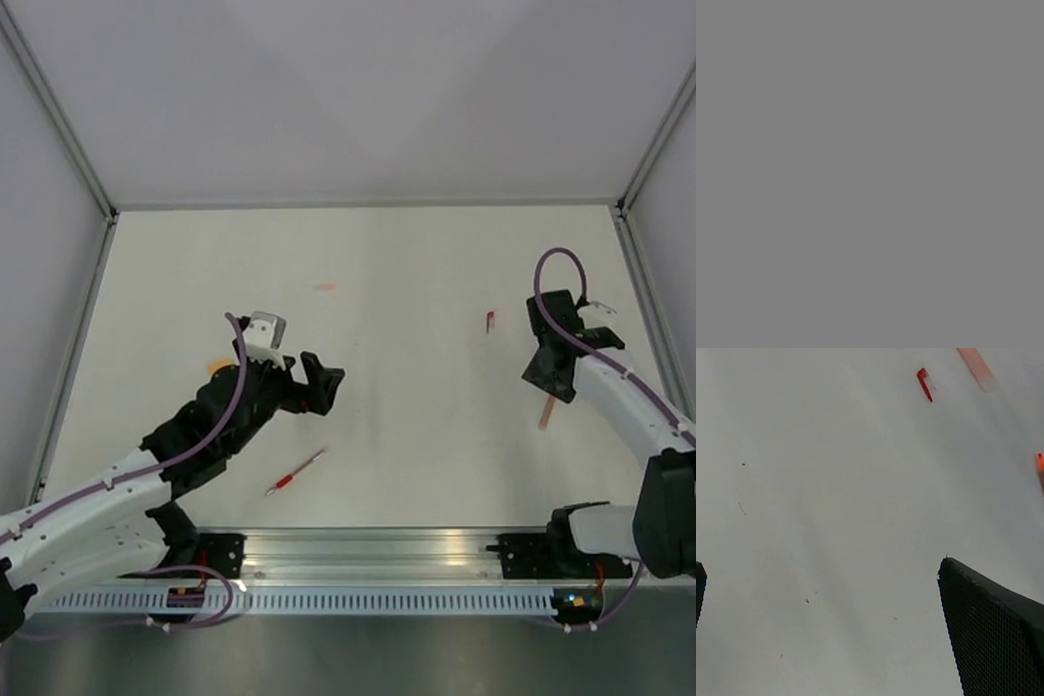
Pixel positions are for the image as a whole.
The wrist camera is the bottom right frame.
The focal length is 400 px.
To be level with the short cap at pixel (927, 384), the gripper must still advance 36.7 cm.
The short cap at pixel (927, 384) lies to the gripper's right.
